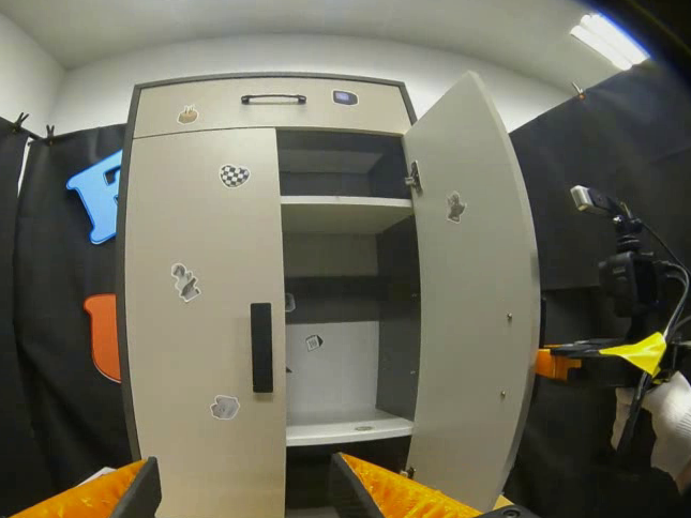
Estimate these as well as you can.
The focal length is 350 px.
Q1. If I'm looking through this camera, how far away is the spot at pixel (228, 396)?
A1. approx. 438 mm

Q2. Give the depth of the shelves near (344, 213) relative to the camera.
A2. approx. 615 mm

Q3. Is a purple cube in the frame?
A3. no

